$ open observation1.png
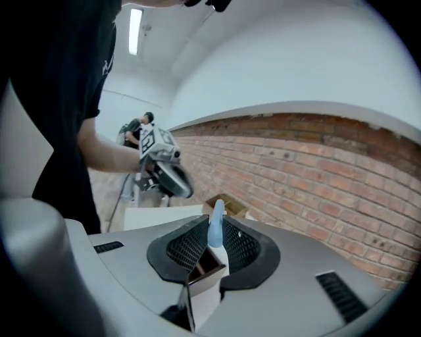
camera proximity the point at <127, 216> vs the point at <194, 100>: The point at <127, 216>.
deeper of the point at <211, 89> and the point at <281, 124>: The point at <211, 89>.
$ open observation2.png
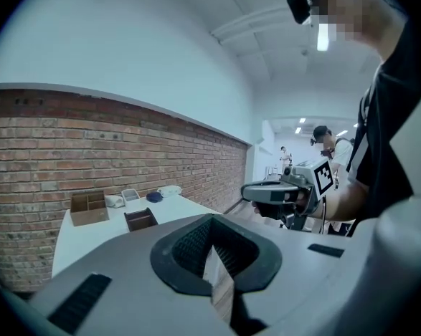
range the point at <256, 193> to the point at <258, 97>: 2705 millimetres.
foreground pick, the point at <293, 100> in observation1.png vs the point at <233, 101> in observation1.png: The point at <293, 100> in observation1.png.
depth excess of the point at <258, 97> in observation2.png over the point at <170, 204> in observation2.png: 1426 millimetres.
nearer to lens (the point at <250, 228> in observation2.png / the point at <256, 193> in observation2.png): The point at <250, 228> in observation2.png.
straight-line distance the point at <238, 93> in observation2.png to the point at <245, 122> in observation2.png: 518 millimetres.
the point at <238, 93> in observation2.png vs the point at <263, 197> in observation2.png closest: The point at <263, 197> in observation2.png.
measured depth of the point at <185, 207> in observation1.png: 527 millimetres.
